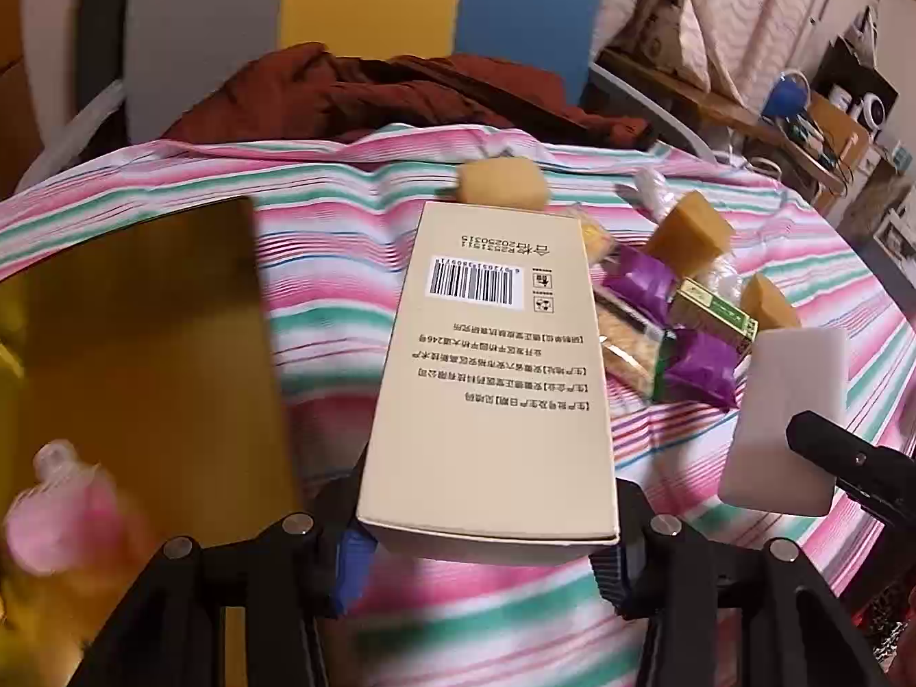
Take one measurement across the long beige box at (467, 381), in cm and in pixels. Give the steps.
Actual size: about 5.2 cm
Edge pixels: (384, 367), (608, 405)
Size in the image = sqrt((608 - 384)^2 + (405 - 367)^2) = 227 px
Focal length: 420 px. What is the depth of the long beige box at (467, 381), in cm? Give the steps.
Depth = focal length * actual size / size in the image = 420 * 5.2 / 227 = 9.6 cm
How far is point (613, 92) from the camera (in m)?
0.865
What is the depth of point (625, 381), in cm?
24.1
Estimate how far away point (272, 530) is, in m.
0.074
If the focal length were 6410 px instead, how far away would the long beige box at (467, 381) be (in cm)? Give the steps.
Depth = focal length * actual size / size in the image = 6410 * 5.2 / 227 = 146.8 cm
